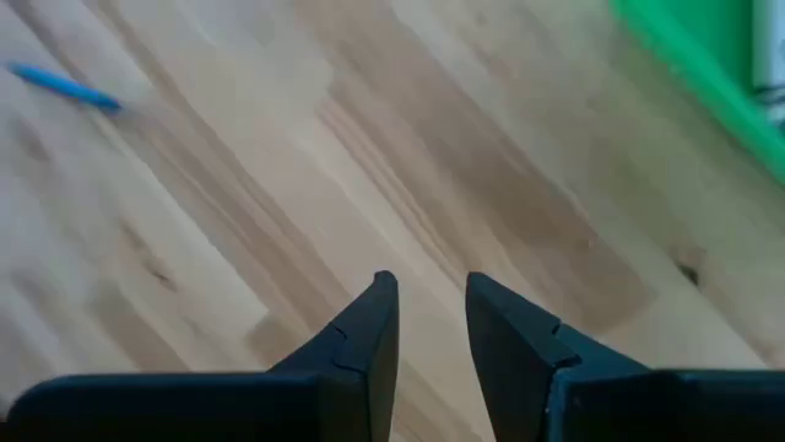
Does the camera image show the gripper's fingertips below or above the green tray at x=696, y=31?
below
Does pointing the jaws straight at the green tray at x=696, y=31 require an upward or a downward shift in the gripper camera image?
up
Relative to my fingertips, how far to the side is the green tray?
right by 9.4 cm
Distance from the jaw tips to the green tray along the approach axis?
5.9 cm
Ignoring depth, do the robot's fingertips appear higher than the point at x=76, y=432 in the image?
yes
